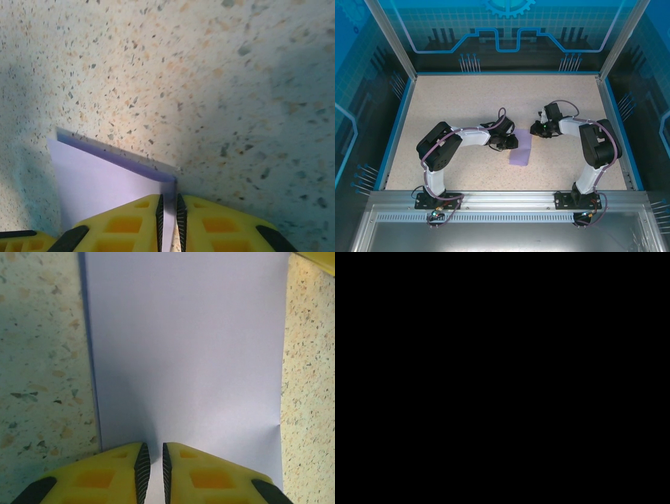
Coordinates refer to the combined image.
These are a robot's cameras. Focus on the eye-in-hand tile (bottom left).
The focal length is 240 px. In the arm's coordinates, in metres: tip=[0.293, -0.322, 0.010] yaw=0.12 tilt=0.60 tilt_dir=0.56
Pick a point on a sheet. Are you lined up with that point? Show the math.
Sheet: pixel (186, 343)
Spot straight below the gripper: (151, 452)
Gap right in the picture: about 0.015 m
Gap up in the picture: about 0.042 m
Picture right, in the arm's axes = (cos(yaw), sin(yaw)) = (cos(0.12), sin(0.12)) = (0.993, 0.120)
Picture up, in the arm's axes = (-sin(yaw), cos(yaw)) = (-0.120, 0.993)
Move = gap right * picture right + gap up * picture up = 0.015 * (0.993, 0.120) + 0.042 * (-0.120, 0.993) = (0.010, 0.044) m
New position = tip + move = (0.293, -0.322) + (0.010, 0.044) = (0.303, -0.278) m
Distance to move = sqrt(0.010^2 + 0.044^2) = 0.045 m
Lined up (within 0.02 m)? 0.045 >= 0.02, so no
